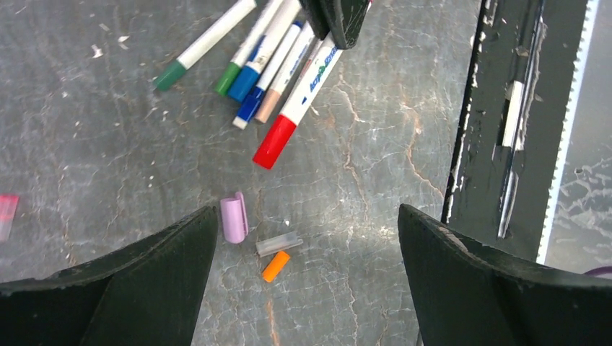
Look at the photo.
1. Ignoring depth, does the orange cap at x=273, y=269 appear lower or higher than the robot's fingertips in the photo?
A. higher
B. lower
B
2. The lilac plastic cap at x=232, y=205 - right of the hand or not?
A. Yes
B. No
B
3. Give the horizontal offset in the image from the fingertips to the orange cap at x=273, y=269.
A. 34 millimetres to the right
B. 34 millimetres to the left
B
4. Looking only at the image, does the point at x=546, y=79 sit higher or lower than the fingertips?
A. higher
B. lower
A
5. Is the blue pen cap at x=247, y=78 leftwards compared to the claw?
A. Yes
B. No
A
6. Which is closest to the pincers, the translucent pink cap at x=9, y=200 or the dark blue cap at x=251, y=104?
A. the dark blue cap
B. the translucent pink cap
A
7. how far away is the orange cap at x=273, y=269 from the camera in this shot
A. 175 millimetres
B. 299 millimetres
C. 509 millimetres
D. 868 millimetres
B
